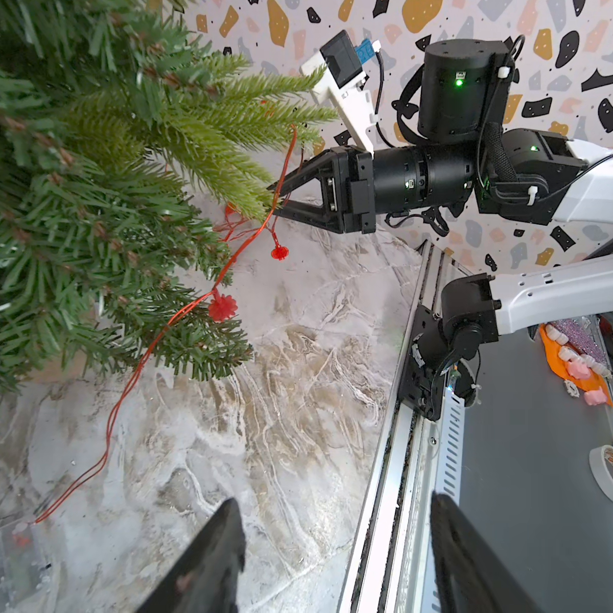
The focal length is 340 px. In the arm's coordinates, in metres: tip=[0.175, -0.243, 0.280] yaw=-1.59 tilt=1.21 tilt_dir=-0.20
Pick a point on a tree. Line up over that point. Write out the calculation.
Tree: pixel (34, 111)
Going straight down, the gripper lands at: (194, 590)
Gap right in the picture: about -0.121 m
Gap up in the picture: about 0.107 m
Picture right, in the arm's axes = (cos(yaw), sin(yaw)) = (cos(-1.59), sin(-1.59)) = (-0.019, -1.000)
Picture up, in the arm's axes = (-sin(yaw), cos(yaw)) = (1.000, -0.019)
Move = gap right * picture right + gap up * picture up = -0.121 * (-0.019, -1.000) + 0.107 * (1.000, -0.019) = (0.109, 0.119) m
New position = tip + move = (0.175, -0.243) + (0.109, 0.119) = (0.284, -0.124) m
Distance to move = sqrt(0.109^2 + 0.119^2) = 0.161 m
Lined up before moving (within 0.02 m)? 0.161 >= 0.02, so no
